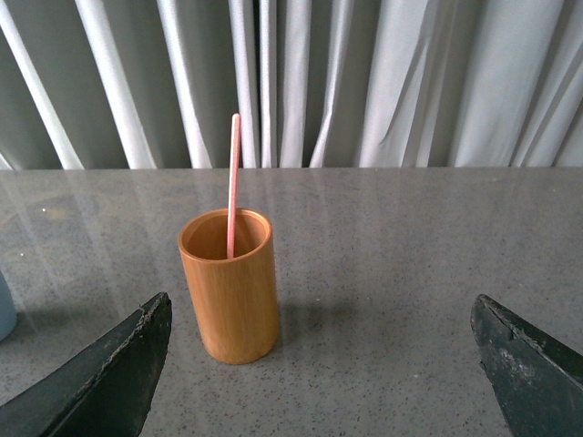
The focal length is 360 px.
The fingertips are 23.7 cm off the table.
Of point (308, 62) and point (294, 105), point (294, 105) is lower.
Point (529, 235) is 0.0 cm above the table.
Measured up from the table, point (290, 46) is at 22.1 cm.
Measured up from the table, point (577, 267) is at 0.0 cm.
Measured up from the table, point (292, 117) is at 10.4 cm.
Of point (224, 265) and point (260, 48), point (260, 48) is higher.
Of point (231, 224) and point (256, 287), point (256, 287) is lower.
